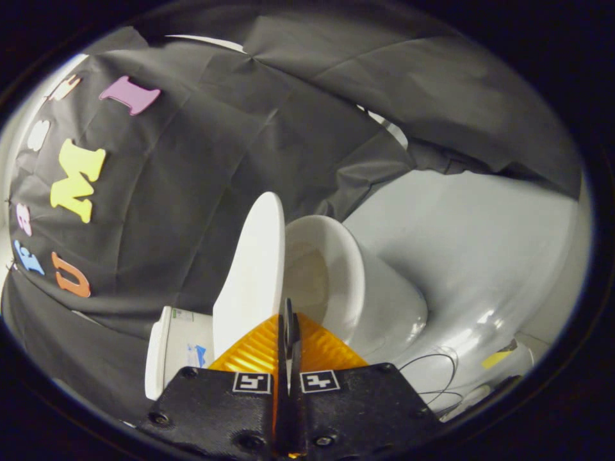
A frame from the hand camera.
farther from camera: the point at (166, 210) than the toilet tank at (180, 353)? Yes
Estimate the distance that separates the point at (295, 118) and the toilet tank at (180, 353). Answer in a sentence. The toilet tank at (180, 353) lies at a distance from the point at (295, 118) of about 41.4 inches.
Not the pixel distance, the real one: how far is the point at (380, 234) from the point at (335, 87)? Answer in a sentence. The direct distance between the point at (380, 234) and the point at (335, 87) works out to 26.5 inches.
